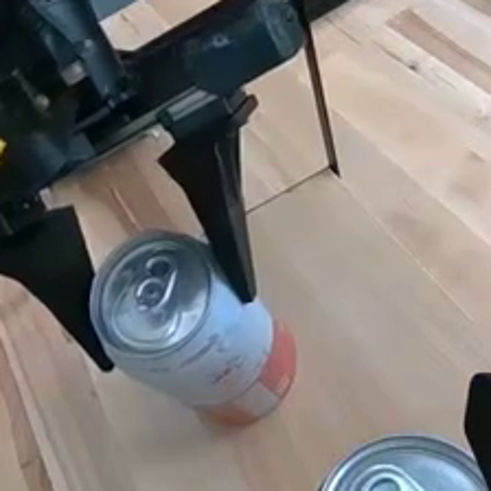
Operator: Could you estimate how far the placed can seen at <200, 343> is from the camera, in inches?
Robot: 11.3
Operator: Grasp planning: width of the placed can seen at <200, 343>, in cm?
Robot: 5.1
